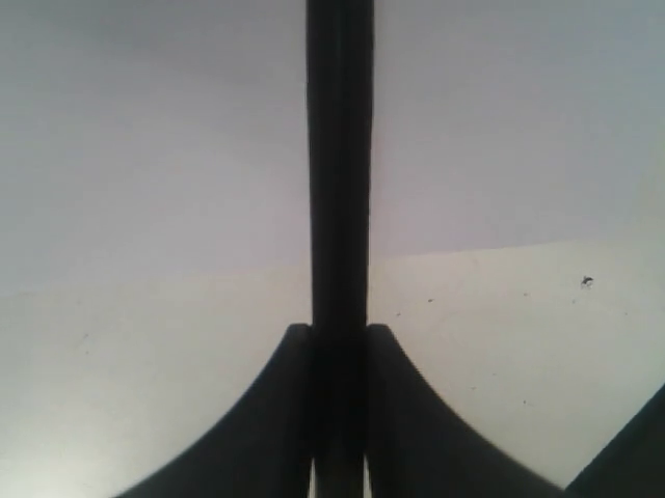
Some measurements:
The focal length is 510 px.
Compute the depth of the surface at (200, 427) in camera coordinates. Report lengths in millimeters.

The surface at (200, 427) sits about 200 millimeters away.

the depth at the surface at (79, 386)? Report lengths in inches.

7.1 inches, roughly.

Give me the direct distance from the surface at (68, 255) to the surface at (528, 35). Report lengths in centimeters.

approx 14.4 centimeters

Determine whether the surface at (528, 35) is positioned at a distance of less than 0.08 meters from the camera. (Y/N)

N

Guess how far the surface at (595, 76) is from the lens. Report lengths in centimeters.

Close to 14.7 centimeters.

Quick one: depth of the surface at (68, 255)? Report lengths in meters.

I'd estimate 0.153 meters.

